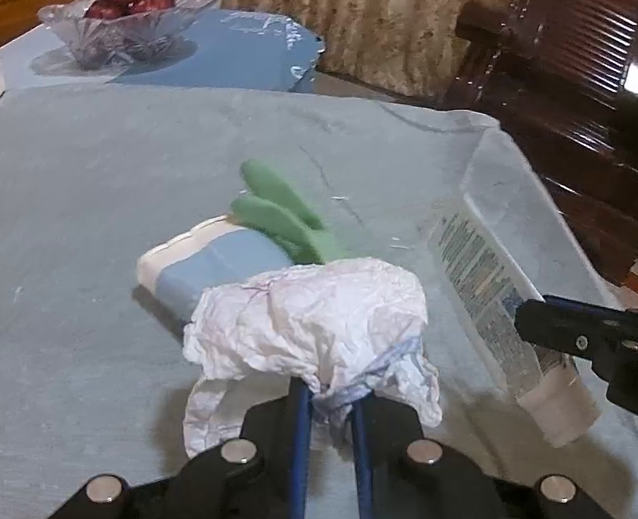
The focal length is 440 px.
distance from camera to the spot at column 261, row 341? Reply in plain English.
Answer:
The spot at column 261, row 341 appears at a camera distance of 11.1 centimeters.
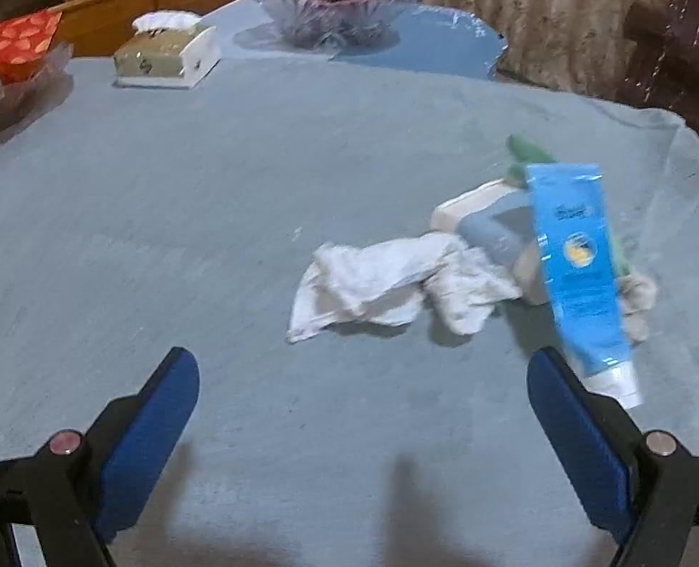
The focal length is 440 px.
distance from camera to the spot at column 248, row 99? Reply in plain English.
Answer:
The spot at column 248, row 99 appears at a camera distance of 43.2 centimeters.
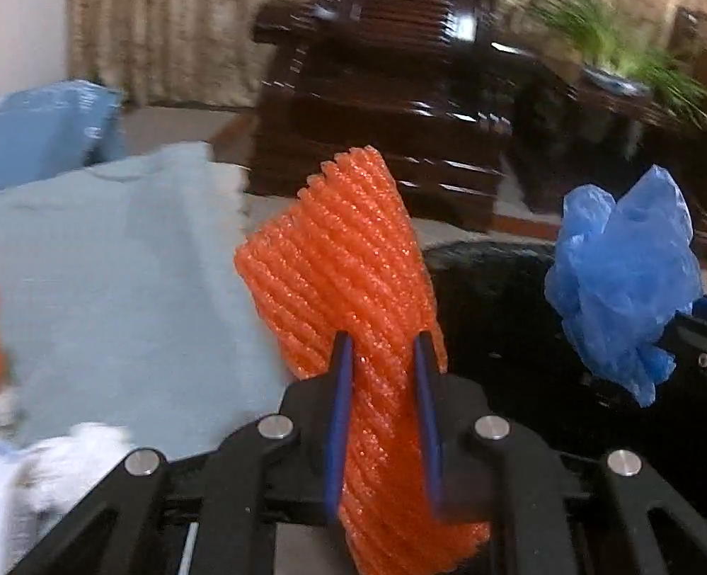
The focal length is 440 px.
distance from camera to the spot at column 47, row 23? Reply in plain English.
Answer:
The spot at column 47, row 23 appears at a camera distance of 159.2 centimeters.
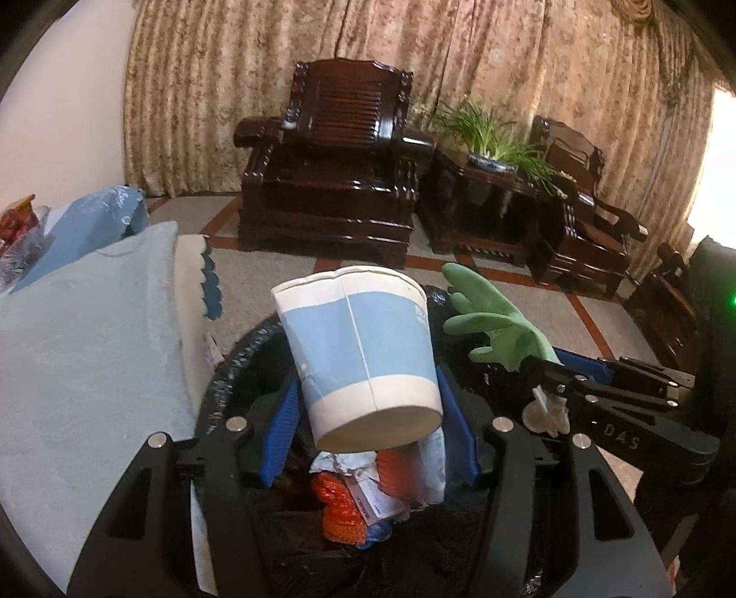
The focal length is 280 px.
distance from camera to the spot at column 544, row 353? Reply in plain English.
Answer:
The spot at column 544, row 353 appears at a camera distance of 15.3 centimeters.
